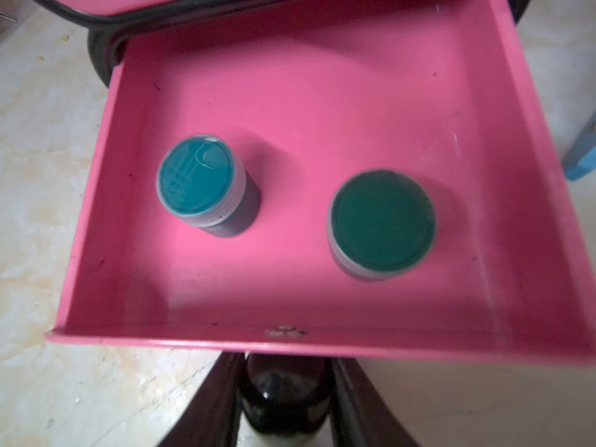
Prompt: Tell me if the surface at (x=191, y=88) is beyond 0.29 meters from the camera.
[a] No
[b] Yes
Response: [a]

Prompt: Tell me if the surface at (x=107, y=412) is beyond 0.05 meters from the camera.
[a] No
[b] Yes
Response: [b]

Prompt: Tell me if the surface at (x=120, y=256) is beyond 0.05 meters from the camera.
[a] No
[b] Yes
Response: [b]

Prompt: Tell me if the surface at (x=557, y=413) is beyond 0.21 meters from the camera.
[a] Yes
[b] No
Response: [b]

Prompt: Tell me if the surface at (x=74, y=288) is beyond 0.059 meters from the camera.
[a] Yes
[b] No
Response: [a]

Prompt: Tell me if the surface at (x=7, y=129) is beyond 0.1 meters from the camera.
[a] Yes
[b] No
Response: [a]

